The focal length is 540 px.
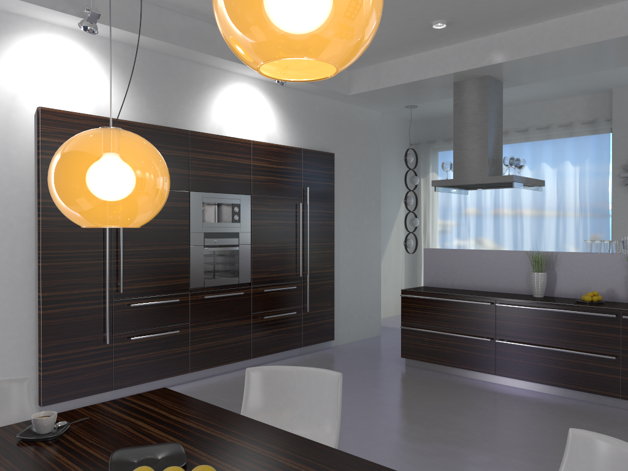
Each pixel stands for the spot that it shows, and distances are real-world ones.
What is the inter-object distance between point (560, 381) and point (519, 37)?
10.8 feet

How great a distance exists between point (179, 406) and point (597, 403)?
400 centimetres

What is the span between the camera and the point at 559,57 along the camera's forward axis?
5301 millimetres

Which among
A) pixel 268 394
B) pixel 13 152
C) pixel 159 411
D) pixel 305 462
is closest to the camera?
pixel 305 462

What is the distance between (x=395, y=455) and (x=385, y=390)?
4.89 ft

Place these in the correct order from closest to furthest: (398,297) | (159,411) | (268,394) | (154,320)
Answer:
(159,411)
(268,394)
(154,320)
(398,297)

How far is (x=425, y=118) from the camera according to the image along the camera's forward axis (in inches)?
380

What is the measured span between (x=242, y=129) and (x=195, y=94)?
0.67m

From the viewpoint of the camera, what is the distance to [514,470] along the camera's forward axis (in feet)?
11.3

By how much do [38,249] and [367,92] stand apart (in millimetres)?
4130

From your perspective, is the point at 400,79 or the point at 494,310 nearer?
the point at 494,310

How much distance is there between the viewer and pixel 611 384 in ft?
15.2

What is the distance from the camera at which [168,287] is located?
519 cm

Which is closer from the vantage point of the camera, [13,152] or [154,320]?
[13,152]

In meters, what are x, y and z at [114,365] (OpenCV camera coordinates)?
(-1.76, 1.14, 4.80)

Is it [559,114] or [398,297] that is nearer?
[559,114]

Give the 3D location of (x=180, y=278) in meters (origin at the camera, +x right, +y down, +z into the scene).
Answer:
(-1.30, 0.41, 5.29)

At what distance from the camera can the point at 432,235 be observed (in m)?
9.69

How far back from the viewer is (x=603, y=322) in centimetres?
467

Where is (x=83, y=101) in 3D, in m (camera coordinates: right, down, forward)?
(-1.97, -1.14, 4.64)

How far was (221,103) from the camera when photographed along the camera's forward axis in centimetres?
572

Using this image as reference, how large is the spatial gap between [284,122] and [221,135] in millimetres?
961

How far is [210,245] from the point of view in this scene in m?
6.12
